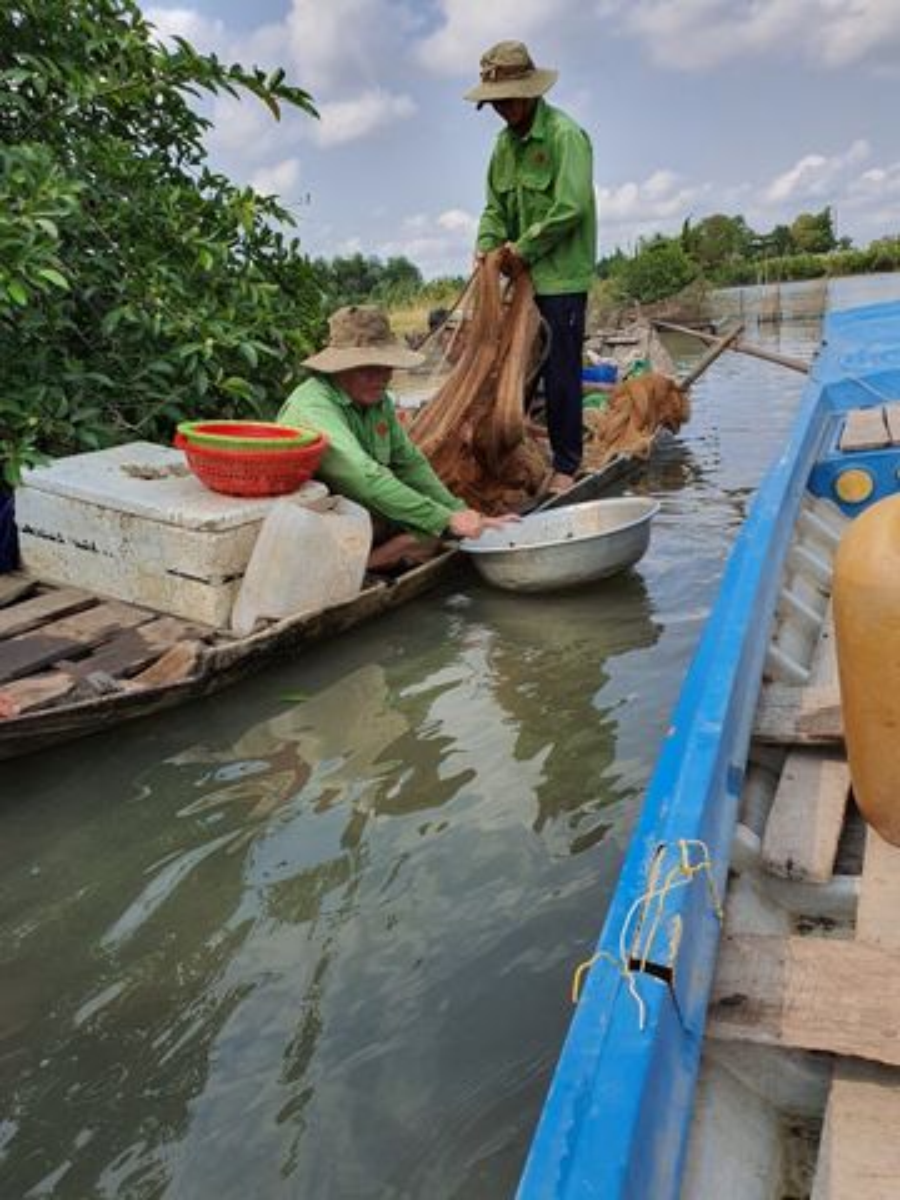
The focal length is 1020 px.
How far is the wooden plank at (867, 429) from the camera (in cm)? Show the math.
Endpoints: (839, 439), (889, 439)
Actual size ≈ 22.3 cm
Apparent size = 889 - 839 = 50 px
Depth = focal length × actual size / apparent size = 1020 × 22.3 / 50 = 454.9 cm
